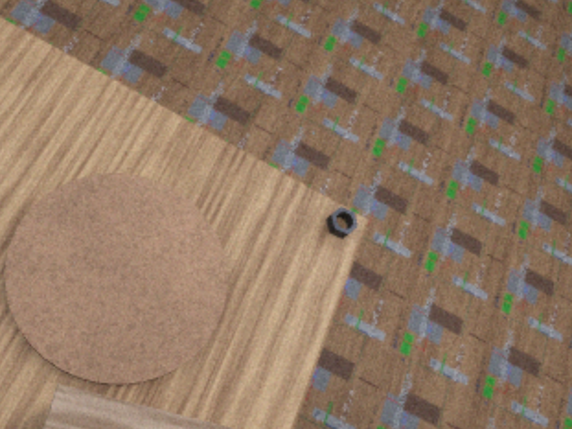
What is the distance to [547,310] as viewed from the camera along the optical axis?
1.462 metres

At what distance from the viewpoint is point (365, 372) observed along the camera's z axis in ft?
4.033

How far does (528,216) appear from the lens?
1.555 metres

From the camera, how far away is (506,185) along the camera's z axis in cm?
156.8
